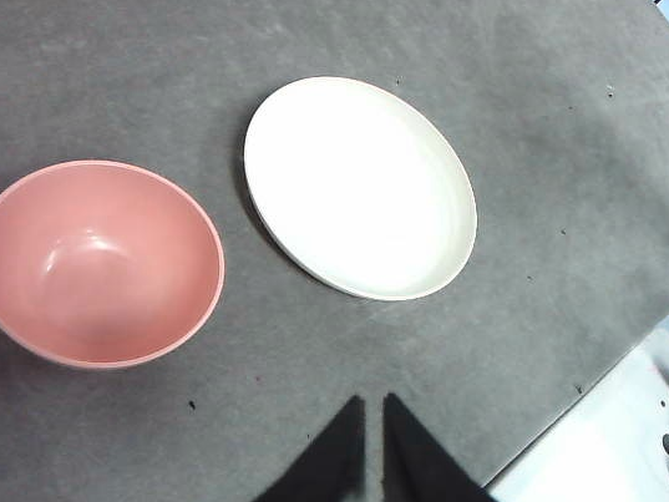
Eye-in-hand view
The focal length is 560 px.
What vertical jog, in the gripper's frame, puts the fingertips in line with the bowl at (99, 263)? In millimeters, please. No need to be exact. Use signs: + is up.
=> -43
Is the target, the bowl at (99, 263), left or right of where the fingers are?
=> left
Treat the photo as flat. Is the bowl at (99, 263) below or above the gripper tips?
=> above
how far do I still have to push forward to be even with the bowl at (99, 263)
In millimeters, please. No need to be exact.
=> 222
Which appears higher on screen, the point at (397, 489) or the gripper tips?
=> the gripper tips
